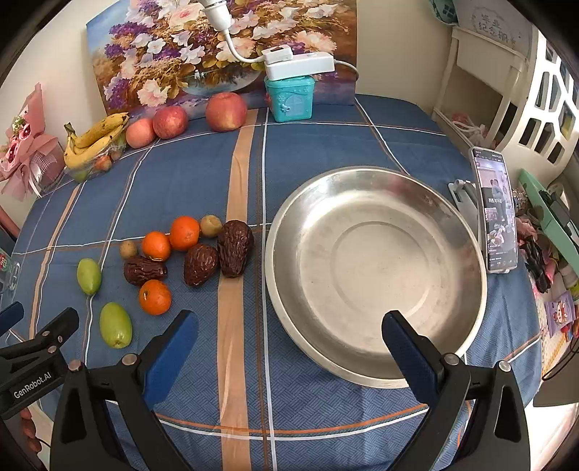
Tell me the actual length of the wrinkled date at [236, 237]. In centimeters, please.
I'd say 5.2 cm.
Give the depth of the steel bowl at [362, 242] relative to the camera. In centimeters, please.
The steel bowl at [362, 242] sits about 22.3 cm away.
